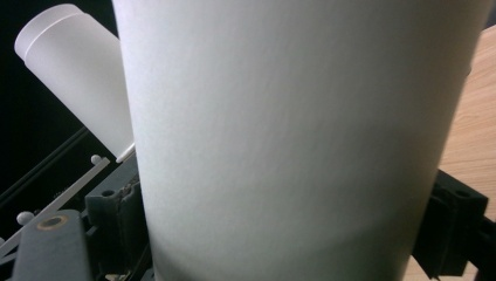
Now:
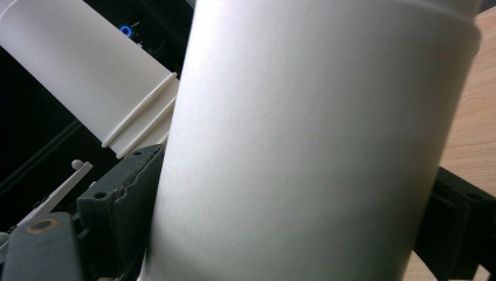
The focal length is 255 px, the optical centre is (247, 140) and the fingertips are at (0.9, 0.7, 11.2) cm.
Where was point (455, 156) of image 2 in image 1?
[450, 172]
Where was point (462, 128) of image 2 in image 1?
[457, 145]
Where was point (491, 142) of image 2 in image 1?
[485, 159]
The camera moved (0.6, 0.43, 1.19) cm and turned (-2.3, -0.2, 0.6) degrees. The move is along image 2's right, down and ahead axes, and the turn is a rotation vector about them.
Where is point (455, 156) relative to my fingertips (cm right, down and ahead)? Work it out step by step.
Same point in image 1: (450, 172)
Lens distortion: small
Without the rotation = (450, 172) rotated by (2.3, 0.2, -0.6) degrees = (451, 160)
Shift in x = 451 − 455 = -4 px, too small to triangulate
Depth ≈ 24.0 cm
Right of the camera ≈ 19.8 cm
Down from the camera ≈ 1.5 cm
From the fingertips = (right, down, depth) − fingertips = (19.8, 1.5, 24.0) − (0.9, 0.7, 11.2) = (18.9, 0.8, 12.8) cm
Would closing now pinch that exact spot? no
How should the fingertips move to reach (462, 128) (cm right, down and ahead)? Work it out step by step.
Same point in image 1: (457, 145)
Lens distortion: small
Without the rotation = (457, 145) rotated by (2.3, 0.2, -0.6) degrees = (459, 133)
Shift in y = 133 − 128 = 5 px, too small to triangulate
Depth ≈ 25.5 cm
Right of the camera ≈ 21.8 cm
Down from the camera ≈ -1.2 cm
From the fingertips = (right, down, depth) − fingertips = (21.8, -1.2, 25.5) − (0.9, 0.7, 11.2) = (20.9, -1.9, 14.3) cm
Would closing now pinch that exact spot? no
